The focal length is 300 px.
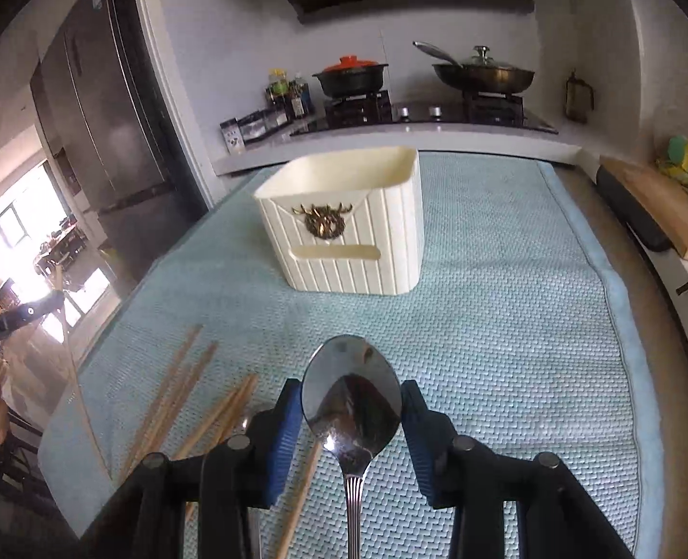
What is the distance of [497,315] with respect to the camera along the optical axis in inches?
10.44

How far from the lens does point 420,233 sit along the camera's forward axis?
31.8 centimetres

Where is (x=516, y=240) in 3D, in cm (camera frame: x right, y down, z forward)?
(23.1, -5.8, 34.7)

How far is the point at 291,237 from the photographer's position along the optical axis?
294 millimetres

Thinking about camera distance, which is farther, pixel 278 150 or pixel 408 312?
pixel 278 150

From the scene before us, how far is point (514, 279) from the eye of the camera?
0.289 m

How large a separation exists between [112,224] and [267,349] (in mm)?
1472

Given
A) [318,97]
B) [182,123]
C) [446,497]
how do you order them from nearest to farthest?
1. [446,497]
2. [182,123]
3. [318,97]

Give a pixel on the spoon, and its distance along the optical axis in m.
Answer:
(352, 403), 0.104 m

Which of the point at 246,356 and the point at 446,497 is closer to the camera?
the point at 446,497

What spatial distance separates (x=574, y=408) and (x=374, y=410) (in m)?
0.202

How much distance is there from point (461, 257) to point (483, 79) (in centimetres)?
62.1

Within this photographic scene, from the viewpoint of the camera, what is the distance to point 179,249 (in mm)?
534

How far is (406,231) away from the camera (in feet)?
0.864

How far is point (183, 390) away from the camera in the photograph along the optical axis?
27.0 cm

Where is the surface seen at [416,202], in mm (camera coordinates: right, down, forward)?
(68, -74, 268)

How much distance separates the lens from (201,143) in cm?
77.2

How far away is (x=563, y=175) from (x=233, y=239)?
2.240 feet
